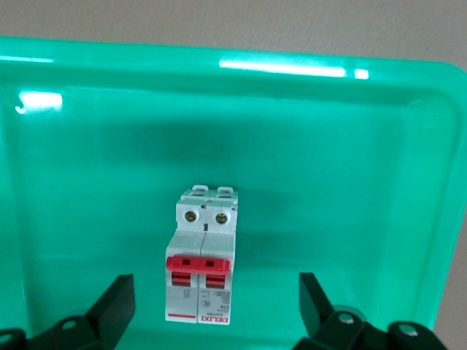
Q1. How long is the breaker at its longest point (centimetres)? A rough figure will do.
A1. The real-world length of the breaker comes to approximately 9 cm.

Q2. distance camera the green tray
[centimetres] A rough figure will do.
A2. The green tray has a depth from the camera of 20 cm.

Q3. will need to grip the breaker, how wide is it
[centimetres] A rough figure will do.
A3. The true width of the breaker is 4 cm.

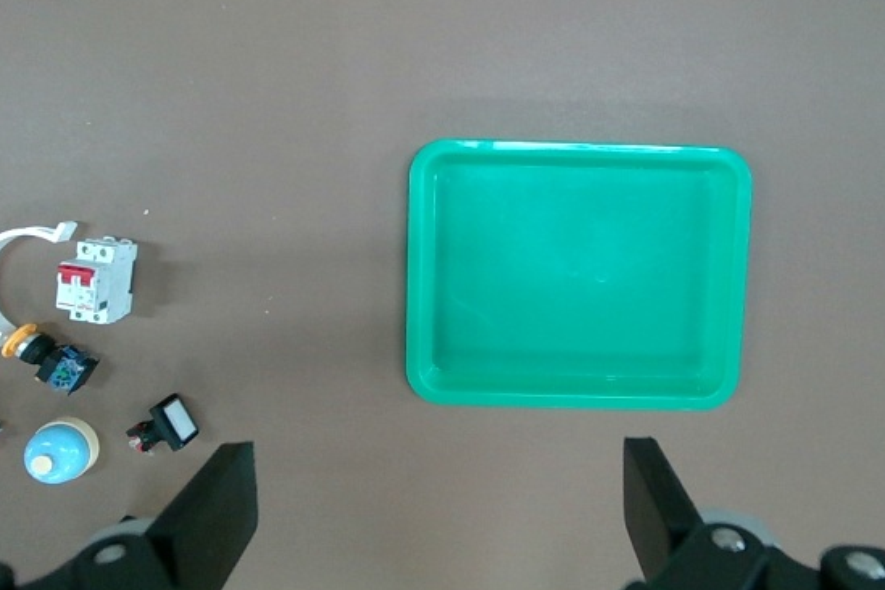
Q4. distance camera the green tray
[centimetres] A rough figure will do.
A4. The green tray has a depth from the camera of 64 cm.

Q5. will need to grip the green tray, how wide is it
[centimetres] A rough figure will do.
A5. The true width of the green tray is 33 cm.

